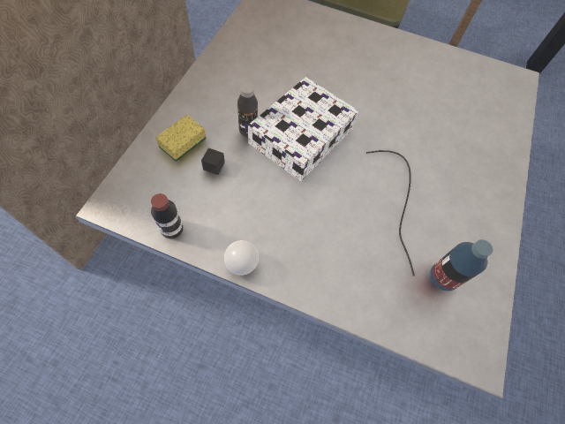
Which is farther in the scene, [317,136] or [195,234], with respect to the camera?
[317,136]

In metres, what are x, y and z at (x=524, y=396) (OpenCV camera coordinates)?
(0.809, 0.615, 1.272)

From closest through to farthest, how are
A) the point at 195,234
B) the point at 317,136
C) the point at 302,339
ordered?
the point at 195,234
the point at 317,136
the point at 302,339

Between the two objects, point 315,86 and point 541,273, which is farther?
point 541,273

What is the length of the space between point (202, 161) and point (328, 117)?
0.303m

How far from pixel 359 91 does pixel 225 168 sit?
16.74 inches

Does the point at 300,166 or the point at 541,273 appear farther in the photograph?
the point at 541,273

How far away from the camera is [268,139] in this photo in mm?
836

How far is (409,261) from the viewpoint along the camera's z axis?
789 millimetres

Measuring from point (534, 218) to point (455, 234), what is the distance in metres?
1.032

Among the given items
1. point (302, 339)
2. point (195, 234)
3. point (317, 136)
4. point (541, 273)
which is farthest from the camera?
point (541, 273)

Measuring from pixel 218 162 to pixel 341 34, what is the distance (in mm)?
590

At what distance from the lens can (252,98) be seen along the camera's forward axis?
825 mm

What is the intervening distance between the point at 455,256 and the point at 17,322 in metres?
1.378

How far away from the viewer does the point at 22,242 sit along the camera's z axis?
141.7cm

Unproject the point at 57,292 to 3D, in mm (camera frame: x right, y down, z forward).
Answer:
(-790, 284, 1338)

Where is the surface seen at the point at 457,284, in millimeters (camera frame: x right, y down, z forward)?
(336, 140, 730)

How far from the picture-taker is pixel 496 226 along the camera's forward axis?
0.843m

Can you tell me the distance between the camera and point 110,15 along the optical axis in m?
1.062

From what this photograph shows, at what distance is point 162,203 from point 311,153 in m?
0.330

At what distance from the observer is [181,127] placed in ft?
2.866

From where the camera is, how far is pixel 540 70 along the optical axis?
6.496 ft

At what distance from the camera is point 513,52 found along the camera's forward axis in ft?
6.880
